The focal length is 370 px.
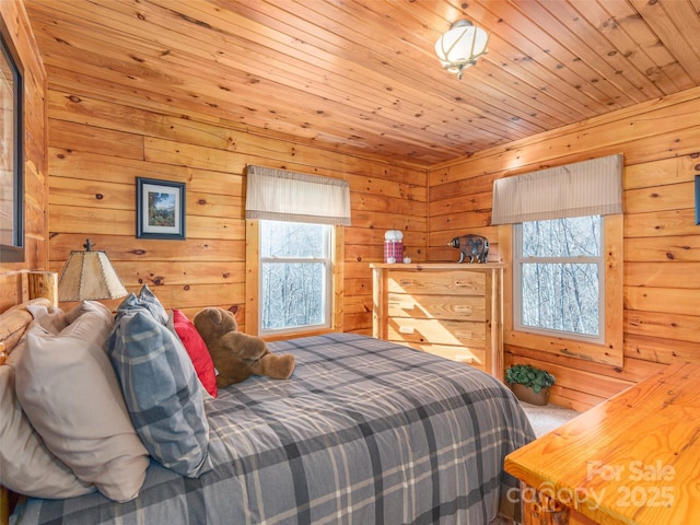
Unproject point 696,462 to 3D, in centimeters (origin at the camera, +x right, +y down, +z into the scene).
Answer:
(75, 44, 80)

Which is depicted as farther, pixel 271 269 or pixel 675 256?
pixel 271 269

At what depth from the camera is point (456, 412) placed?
1410 millimetres

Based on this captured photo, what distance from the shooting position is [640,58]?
202 centimetres

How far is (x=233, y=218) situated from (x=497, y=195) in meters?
2.35

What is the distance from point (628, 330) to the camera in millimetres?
2658

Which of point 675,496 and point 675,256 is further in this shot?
point 675,256

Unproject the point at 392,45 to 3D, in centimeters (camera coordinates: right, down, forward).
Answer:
(22, -112, 190)

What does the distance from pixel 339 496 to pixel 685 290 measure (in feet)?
8.60

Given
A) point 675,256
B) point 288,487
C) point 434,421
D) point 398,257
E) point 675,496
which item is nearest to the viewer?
point 675,496

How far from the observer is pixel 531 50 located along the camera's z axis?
195cm

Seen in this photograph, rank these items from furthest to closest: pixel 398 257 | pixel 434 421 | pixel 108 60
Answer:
1. pixel 398 257
2. pixel 108 60
3. pixel 434 421

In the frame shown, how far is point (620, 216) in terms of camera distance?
2686mm

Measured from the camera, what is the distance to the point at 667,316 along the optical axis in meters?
2.47

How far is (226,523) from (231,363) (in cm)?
72

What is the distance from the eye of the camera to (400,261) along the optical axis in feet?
11.7

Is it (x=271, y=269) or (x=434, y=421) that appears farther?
(x=271, y=269)

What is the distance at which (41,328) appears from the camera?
3.66ft

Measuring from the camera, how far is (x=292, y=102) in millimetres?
2582

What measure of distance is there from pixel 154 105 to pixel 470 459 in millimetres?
2845

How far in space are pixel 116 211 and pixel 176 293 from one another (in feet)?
2.26

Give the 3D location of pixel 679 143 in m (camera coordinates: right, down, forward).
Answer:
(2.18, -0.78, 2.44)

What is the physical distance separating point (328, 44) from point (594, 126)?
220 centimetres
